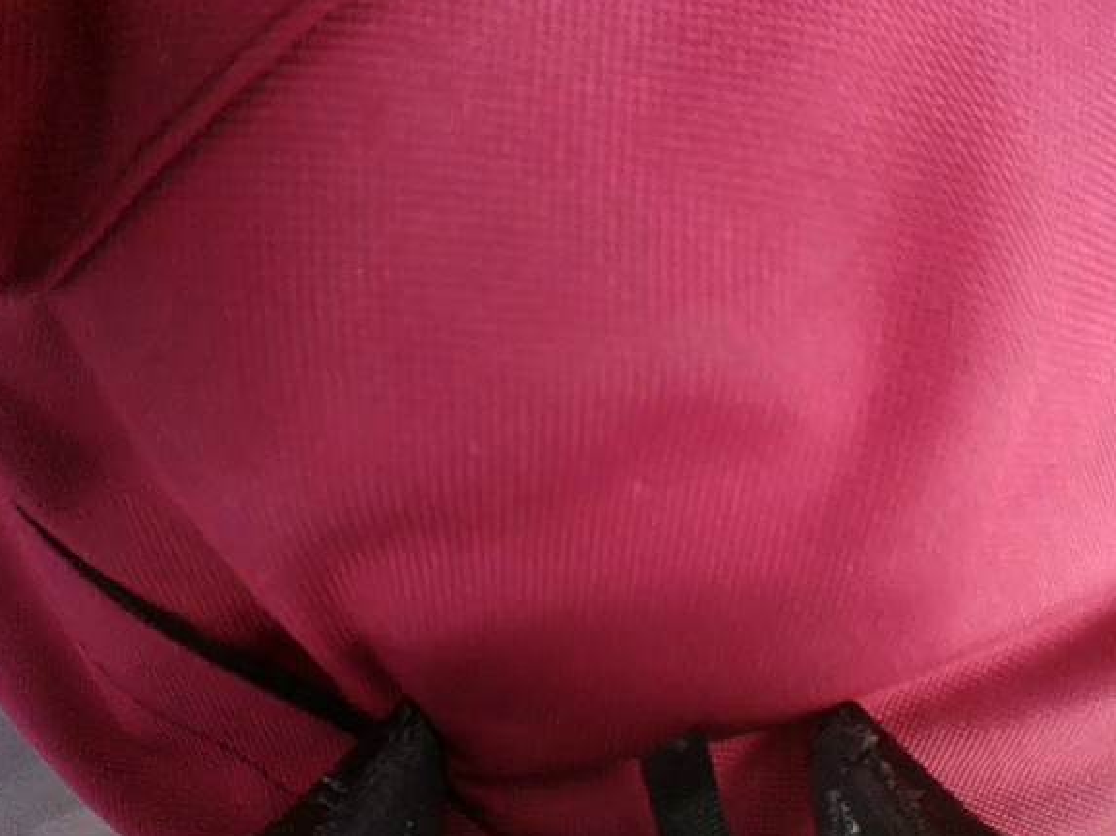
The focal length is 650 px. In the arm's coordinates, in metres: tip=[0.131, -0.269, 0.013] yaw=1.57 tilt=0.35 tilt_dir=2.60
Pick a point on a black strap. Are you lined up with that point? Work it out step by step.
Black strap: pixel (685, 788)
Where the gripper would land: (629, 741)
Gap right in the image ≈ 0.007 m
Gap up in the image ≈ -0.006 m
Image right, in the arm's axes = (cos(yaw), sin(yaw)) = (cos(1.57), sin(1.57)) = (0.001, 1.000)
Image up, in the arm's axes = (-sin(yaw), cos(yaw)) = (-1.000, 0.001)
Move = gap right · image right + gap up · image up = 0.007 · (0.001, 1.000) + (-0.006) · (-1.000, 0.001) = (0.006, 0.007) m
New position = tip + move = (0.131, -0.269) + (0.006, 0.007) = (0.137, -0.262) m
Distance to move = √(0.006² + 0.007²) = 0.009 m
Lined up (within 0.02 m)? 0.009 < 0.02, so yes
